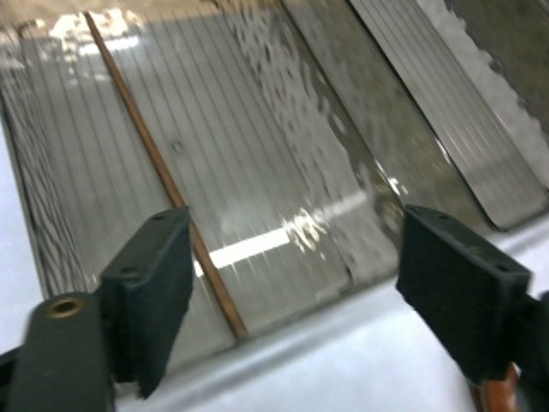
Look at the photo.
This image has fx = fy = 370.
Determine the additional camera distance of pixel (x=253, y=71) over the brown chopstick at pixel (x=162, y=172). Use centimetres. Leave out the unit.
4.7
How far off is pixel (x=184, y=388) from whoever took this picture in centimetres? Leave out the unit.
19.5
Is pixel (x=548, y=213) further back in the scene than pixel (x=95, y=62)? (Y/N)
Y
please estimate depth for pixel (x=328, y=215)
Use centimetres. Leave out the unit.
25.0
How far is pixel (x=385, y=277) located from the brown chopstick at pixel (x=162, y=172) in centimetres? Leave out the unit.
15.9
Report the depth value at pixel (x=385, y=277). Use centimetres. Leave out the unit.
24.5
